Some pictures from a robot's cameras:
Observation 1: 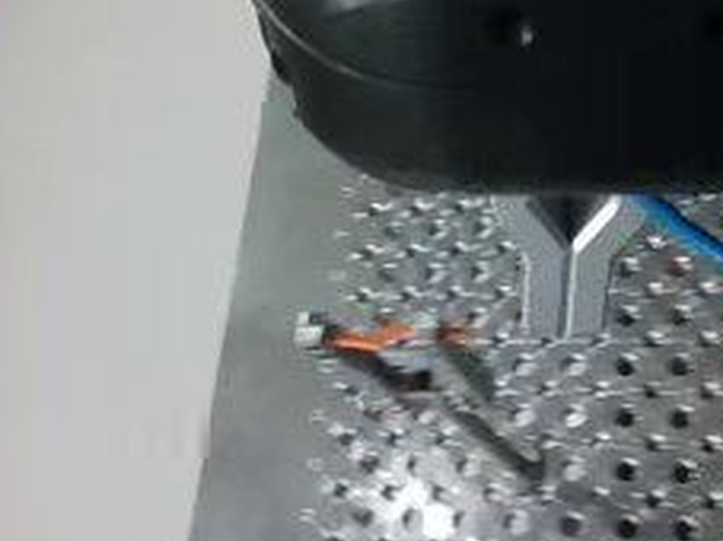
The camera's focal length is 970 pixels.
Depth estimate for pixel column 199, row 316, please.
17.5 inches
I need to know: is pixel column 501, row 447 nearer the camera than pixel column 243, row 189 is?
Yes
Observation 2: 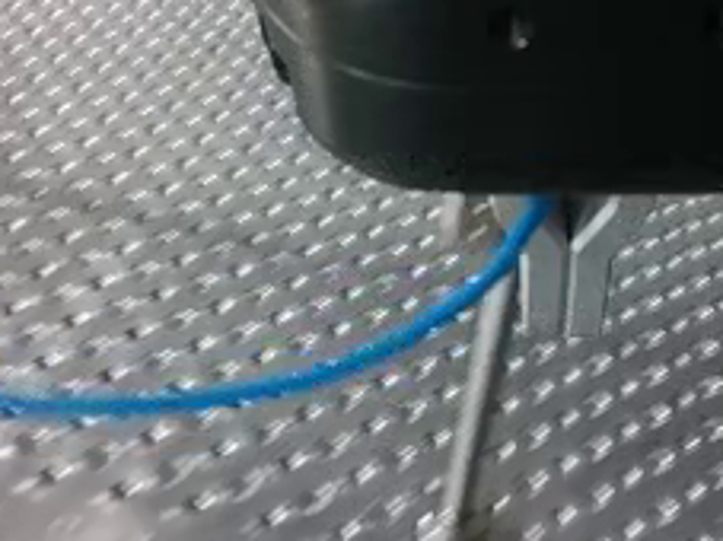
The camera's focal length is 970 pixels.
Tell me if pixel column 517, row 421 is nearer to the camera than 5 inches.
No
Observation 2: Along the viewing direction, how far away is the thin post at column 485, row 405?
9.3 inches
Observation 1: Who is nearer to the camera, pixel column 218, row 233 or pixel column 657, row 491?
Pixel column 657, row 491
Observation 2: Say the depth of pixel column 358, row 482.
11.3 inches
